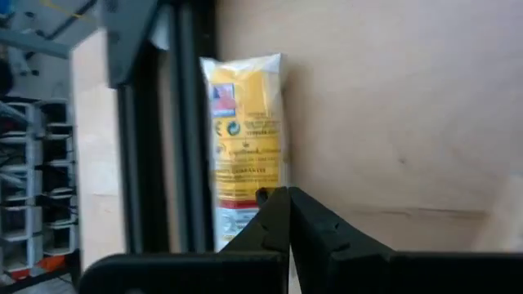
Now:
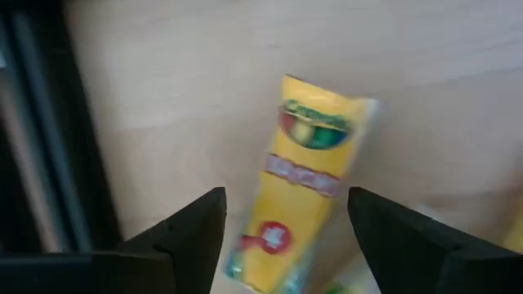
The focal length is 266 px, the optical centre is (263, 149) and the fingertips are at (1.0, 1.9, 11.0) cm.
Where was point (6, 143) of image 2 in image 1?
[156, 113]
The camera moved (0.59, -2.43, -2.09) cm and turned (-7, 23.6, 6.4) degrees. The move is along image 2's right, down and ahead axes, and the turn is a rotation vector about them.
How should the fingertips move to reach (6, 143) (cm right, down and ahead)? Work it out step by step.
In image 1: (156, 113)
Lens distortion: small
Corrected for the turn = (156, 113) rotated by (7, -23.6, -6.4) degrees = (-21, 85)
Parallax in y = 85 - 143 = -58 px
Pixels from centre = 85 - 149 = -64 px
Depth = (focal length * move down - pixels from centre * move ahead) / parallax = (266 * (-2.43) - (-64) * (-2.09)) / (-58) = (-646.38 - 133.76) / (-58) = -780.14 / (-58) = 13.5 cm
Right of the camera: about -13.3 cm
Down from the camera: about -0.3 cm
Offset = (right, down, depth) - fingertips = (-13.3, -0.3, 13.5) - (1.0, 1.9, 11.0) = (-14.3, -2.2, 2.5) cm
Would the fingertips close on that exact spot? no
